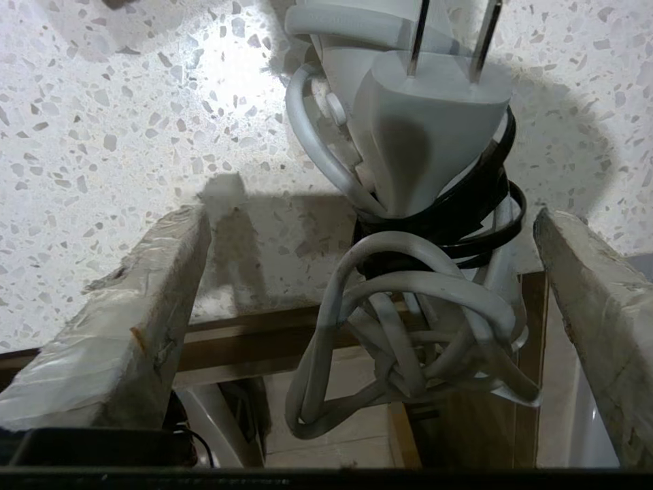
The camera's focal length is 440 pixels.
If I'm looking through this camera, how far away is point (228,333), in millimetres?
About 179 millimetres from the camera.
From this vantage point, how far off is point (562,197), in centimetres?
I'd say 16.6 centimetres.
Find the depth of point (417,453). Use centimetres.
About 105.2 centimetres from the camera.
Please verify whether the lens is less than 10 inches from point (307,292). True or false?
True.
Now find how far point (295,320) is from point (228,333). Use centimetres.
Somewhere around 2.8 centimetres.
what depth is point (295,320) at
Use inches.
I'd estimate 7.0 inches.
